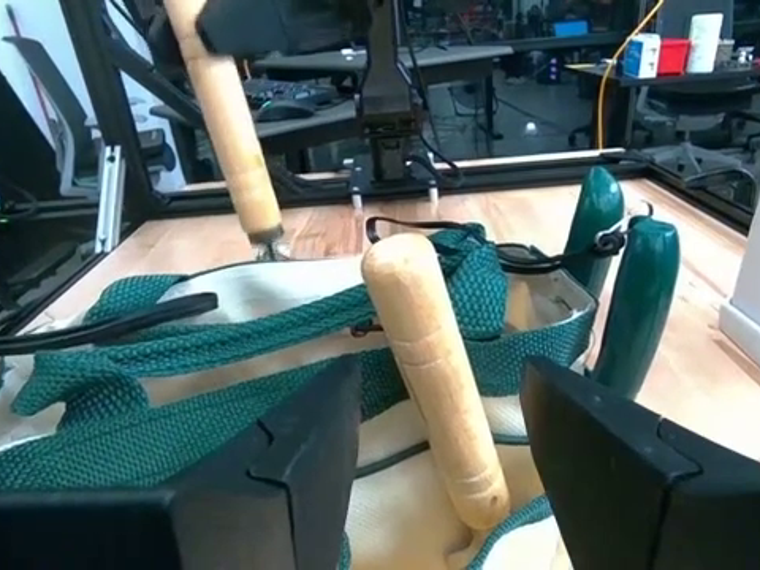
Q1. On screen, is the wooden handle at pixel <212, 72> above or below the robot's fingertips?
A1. Above.

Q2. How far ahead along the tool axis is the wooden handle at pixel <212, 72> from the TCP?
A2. Approximately 9.6 centimeters.

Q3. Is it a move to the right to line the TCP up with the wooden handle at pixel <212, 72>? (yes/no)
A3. no

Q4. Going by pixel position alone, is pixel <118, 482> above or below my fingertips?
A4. Below.

